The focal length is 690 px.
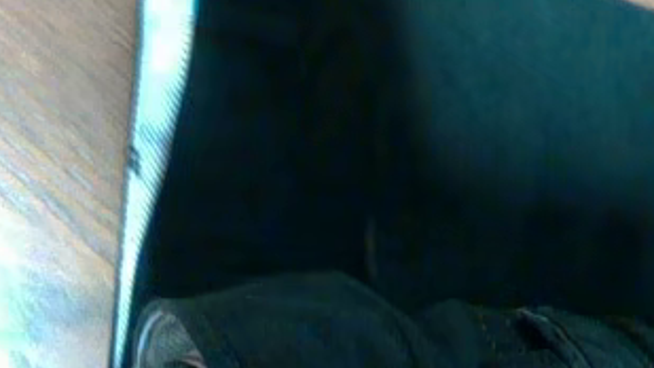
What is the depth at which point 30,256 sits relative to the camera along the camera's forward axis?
258mm

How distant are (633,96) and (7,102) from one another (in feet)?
1.00

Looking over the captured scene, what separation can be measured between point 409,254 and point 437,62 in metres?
0.09

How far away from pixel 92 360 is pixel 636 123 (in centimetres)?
29.6

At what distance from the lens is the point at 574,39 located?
0.36 metres

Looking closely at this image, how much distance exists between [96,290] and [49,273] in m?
0.02

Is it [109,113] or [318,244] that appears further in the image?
[318,244]

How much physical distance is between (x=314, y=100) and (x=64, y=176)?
4.19 inches

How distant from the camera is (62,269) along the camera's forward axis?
0.26 m

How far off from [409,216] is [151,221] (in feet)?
0.39

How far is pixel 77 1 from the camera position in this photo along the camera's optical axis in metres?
0.27

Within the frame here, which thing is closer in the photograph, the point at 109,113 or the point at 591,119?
the point at 109,113

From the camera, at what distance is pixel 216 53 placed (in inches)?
10.89

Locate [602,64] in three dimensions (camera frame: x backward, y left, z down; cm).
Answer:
(-36.5, -14.0, -6.0)

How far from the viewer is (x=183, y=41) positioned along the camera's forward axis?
10.91 inches

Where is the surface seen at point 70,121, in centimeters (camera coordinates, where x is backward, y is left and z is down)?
(-26.8, 10.0, -2.4)

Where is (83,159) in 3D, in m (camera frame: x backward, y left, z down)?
(-0.268, 0.096, -0.009)

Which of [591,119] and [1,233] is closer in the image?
[1,233]

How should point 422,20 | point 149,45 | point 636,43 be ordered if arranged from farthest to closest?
point 636,43 → point 422,20 → point 149,45

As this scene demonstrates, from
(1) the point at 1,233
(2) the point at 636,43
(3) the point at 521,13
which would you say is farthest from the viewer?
(2) the point at 636,43

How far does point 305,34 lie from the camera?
0.30 metres

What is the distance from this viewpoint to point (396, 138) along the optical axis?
31.4cm

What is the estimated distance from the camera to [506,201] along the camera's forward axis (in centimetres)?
33.8
